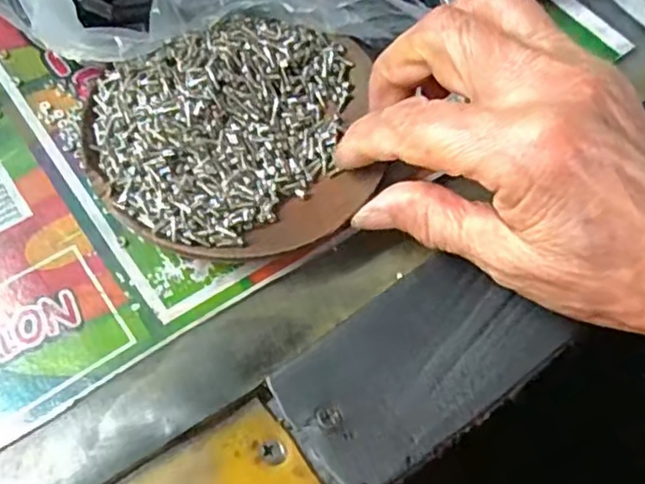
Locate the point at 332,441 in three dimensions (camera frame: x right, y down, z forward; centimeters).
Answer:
(0.3, 6.2, 20.4)

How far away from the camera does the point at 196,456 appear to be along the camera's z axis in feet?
0.681

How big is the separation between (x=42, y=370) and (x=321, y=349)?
92mm

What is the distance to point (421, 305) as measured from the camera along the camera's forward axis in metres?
0.225

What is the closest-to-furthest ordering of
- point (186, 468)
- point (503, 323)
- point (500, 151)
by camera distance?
point (500, 151) < point (186, 468) < point (503, 323)

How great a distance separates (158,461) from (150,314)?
0.163 feet

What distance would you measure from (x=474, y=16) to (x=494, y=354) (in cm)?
10.9

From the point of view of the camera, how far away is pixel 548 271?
19.9 centimetres

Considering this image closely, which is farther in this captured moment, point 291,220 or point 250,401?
point 291,220

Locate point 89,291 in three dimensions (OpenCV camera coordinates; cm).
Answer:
(-8.3, 1.8, 23.2)

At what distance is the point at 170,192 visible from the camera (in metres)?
0.230

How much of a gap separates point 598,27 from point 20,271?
0.267 metres

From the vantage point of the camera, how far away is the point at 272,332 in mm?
227

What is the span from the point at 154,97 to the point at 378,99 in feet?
0.267

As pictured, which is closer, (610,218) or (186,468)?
(610,218)

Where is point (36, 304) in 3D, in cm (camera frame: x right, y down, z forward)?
(-10.0, 2.2, 22.8)

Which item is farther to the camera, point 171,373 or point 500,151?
point 171,373

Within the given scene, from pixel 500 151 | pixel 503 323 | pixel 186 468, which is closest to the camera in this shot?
pixel 500 151

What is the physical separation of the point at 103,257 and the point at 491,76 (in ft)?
0.481

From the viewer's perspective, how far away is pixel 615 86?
0.655 ft

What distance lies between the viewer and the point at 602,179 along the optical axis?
18.3 centimetres

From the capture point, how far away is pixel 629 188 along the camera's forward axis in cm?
18.6

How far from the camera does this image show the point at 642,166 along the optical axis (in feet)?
0.622
